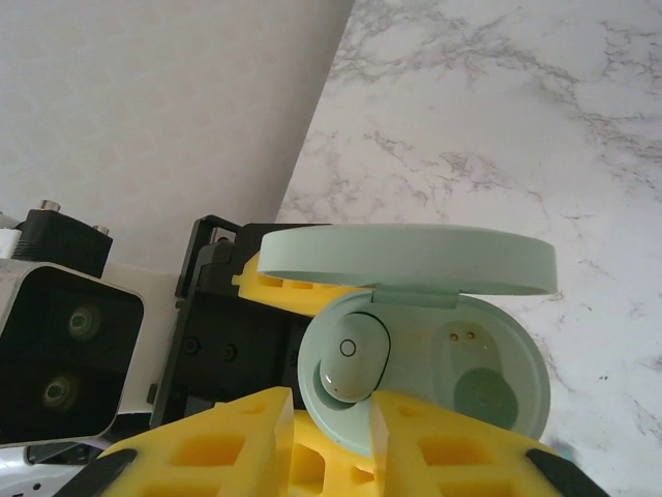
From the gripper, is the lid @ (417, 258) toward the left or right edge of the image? right
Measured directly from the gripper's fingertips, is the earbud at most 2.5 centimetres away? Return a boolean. true
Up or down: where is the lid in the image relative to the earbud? up
